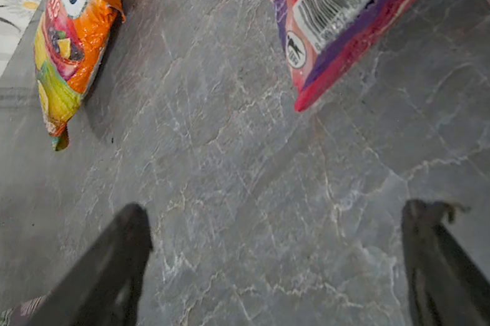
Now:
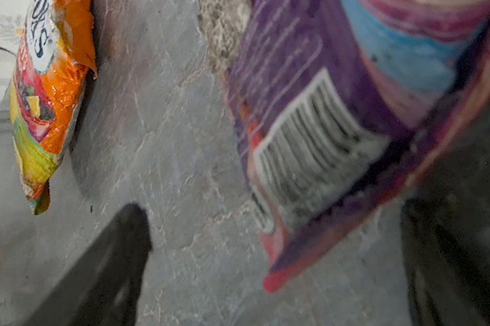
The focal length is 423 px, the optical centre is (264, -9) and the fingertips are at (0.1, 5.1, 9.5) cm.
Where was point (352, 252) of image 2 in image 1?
[355, 98]
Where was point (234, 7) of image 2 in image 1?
out of view
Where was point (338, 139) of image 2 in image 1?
out of view
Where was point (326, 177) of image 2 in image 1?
[348, 2]
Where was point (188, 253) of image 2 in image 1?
[213, 145]
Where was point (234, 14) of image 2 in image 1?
out of view
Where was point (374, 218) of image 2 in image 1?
[373, 62]
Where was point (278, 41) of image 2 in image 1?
out of view
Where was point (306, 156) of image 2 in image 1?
out of view
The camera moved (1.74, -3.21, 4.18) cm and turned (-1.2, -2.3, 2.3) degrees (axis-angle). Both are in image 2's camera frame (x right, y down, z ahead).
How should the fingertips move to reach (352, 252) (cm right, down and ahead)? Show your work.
In image 1: (355, 98)
Lens distortion: small
Without the rotation = (355, 98) rotated by (1.2, 2.3, -2.3) degrees = (377, 86)
Disparity in y = 86 - 252 = -166 px
Pixels from centre = 86 - (-9) = 95 px
Depth = (focal length * move down - pixels from centre * move ahead) / disparity = (423 * (-3.21) - 95 * 4.18) / (-166) = (-1357.83 - 397.1) / (-166) = -1754.93 / (-166) = 10.6 cm
Right of the camera ≈ 2.2 cm
Down from the camera ≈ 6.1 cm
From the fingertips = (right, down, depth) - fingertips = (2.2, 6.1, 10.6) - (0.1, 5.1, 9.5) = (2.1, 1.0, 1.1) cm
Would the fingertips close on that exact spot? maybe
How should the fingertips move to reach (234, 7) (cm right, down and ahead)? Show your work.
In image 1: out of view, so can't triangulate
Depth by eye ≈ 10.4 cm
Right of the camera = (x - centre x) * depth / focal length = (234 - 264) * 10.4 / 423 = -0.7 cm
Down from the camera = (y - centre y) * depth / focal length = (7 - (-9)) * 10.4 / 423 = 0.4 cm
From the fingertips = (right, down, depth) - fingertips = (-0.7, 0.4, 10.4) - (0.1, 5.1, 9.5) = (-0.8, -4.7, 0.9) cm
Would the fingertips close on that exact spot? no
